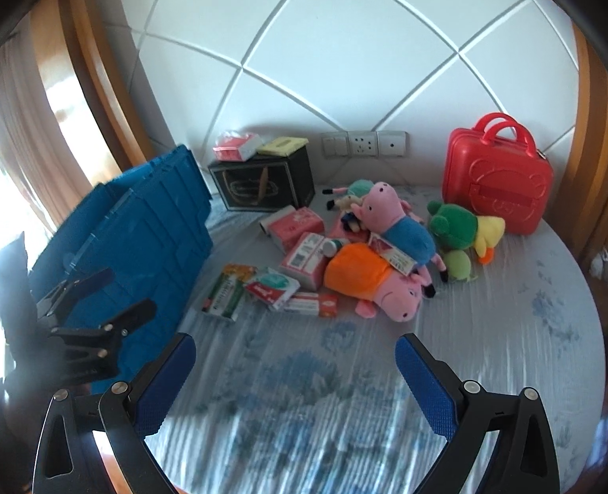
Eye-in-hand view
camera to the point at [356, 60] distance pls
A. 11 centimeters
B. 24 centimeters
C. 49 centimeters
D. 5 centimeters

C.

camera to the point at [432, 195] distance pls
A. 20 centimeters
B. 36 centimeters
C. 66 centimeters
D. 122 centimeters

C.

camera to the point at [276, 374] distance pls
A. 69 centimeters
B. 39 centimeters

B.

camera to the point at [111, 290] distance pls
A. 29 centimeters
B. 50 centimeters

A.

